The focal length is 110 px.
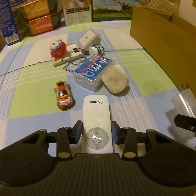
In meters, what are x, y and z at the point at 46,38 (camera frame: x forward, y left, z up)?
(0.380, 0.213, 0.244)

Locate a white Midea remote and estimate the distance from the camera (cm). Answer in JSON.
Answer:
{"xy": [96, 119], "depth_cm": 15.8}

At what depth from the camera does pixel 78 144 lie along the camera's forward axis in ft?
0.519

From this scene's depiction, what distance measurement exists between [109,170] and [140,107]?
171 millimetres

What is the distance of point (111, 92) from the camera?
224mm

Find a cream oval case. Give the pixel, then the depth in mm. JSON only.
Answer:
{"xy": [115, 80], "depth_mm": 204}

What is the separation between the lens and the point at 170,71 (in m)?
0.234

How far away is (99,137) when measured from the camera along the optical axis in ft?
0.468

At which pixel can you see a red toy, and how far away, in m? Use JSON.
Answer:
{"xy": [58, 49], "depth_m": 0.266}

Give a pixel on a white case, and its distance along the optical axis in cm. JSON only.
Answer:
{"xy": [88, 38], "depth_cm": 27.9}

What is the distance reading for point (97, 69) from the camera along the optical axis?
8.61 inches

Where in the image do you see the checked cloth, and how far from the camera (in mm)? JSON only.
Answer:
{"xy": [24, 90], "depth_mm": 230}

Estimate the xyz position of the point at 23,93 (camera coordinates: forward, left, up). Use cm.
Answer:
(22.4, 17.5, 0.9)

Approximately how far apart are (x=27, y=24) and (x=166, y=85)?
566 millimetres

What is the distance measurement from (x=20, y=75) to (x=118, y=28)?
1.366 feet

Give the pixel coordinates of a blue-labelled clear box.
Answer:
(92, 72)

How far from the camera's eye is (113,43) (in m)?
0.337

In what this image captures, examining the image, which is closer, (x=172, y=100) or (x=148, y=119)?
(x=172, y=100)

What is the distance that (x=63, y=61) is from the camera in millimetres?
277

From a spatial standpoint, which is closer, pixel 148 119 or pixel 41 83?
pixel 148 119

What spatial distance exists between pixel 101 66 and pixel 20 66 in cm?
26.0

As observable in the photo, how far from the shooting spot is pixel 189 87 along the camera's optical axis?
7.25 inches

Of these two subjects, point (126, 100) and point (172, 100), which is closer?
point (172, 100)
